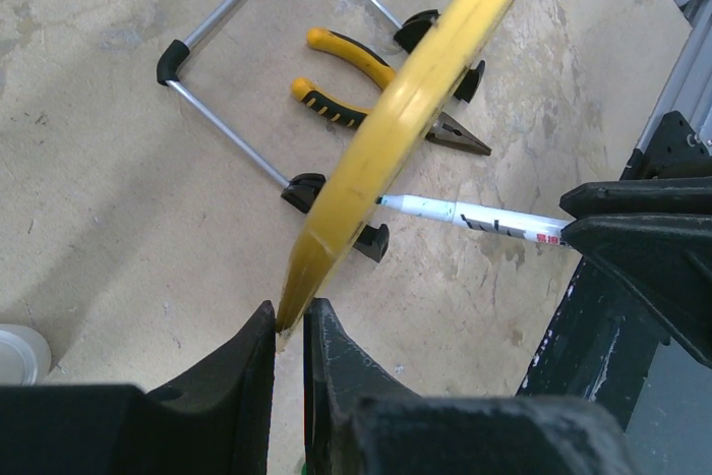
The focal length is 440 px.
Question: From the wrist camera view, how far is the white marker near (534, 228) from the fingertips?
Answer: The straight-line distance between the gripper tips and the white marker near (534, 228) is 9.3 cm.

